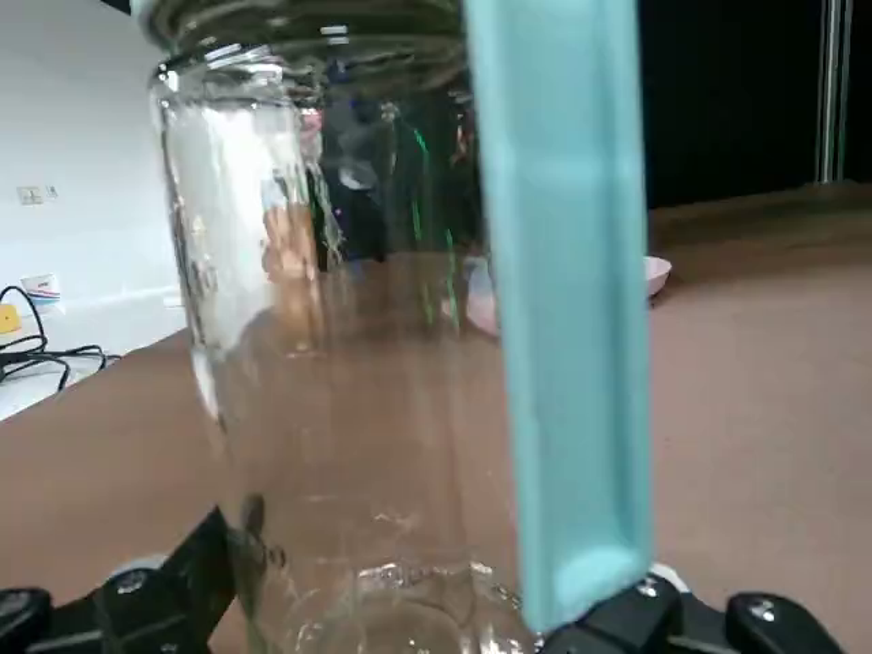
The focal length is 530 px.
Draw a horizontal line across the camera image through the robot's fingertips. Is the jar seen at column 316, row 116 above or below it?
above
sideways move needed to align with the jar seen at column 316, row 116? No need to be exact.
left by 1 centimetre
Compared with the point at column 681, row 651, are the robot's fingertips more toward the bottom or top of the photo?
top
